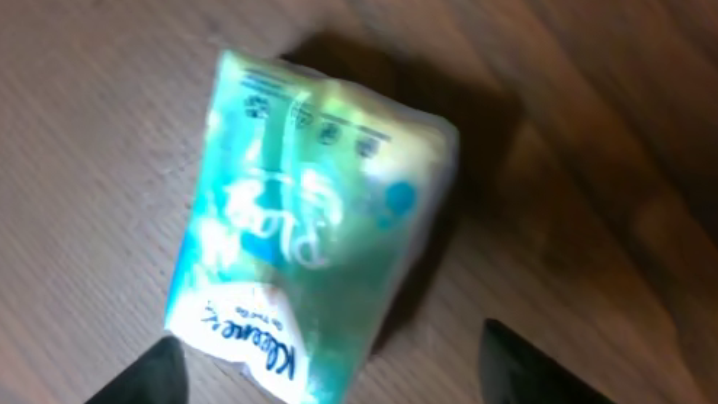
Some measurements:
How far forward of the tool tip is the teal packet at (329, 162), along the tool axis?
0.009 meters
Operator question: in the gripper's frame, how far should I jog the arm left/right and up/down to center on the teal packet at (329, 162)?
0.002 meters right / 0.041 meters up
